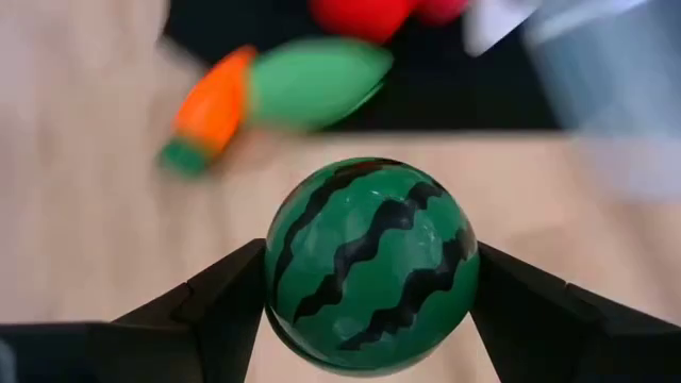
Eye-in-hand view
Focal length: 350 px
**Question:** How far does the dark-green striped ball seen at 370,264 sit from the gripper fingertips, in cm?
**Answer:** 3.1 centimeters

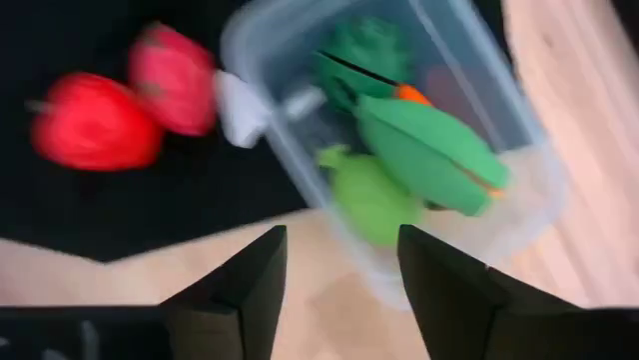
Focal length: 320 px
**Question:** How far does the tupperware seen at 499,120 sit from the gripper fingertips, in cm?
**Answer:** 14.1 centimeters

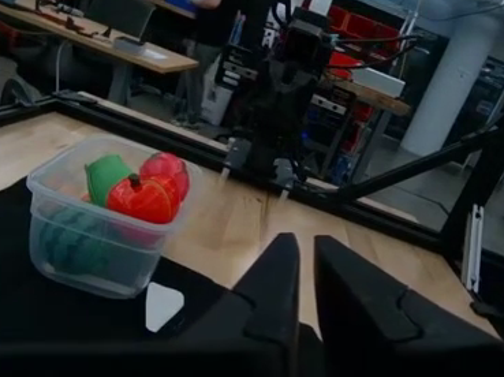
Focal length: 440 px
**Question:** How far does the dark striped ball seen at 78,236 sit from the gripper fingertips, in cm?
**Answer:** 27.3 centimeters

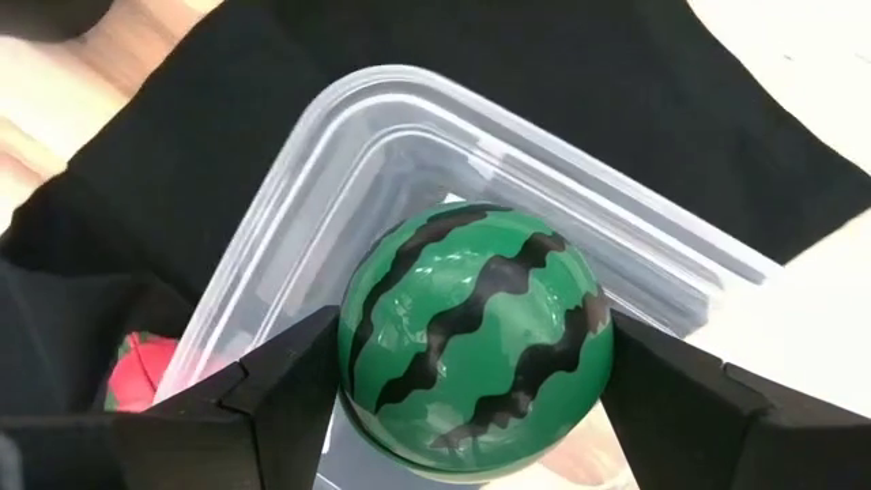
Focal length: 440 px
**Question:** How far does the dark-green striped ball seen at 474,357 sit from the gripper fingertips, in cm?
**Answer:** 3.1 centimeters

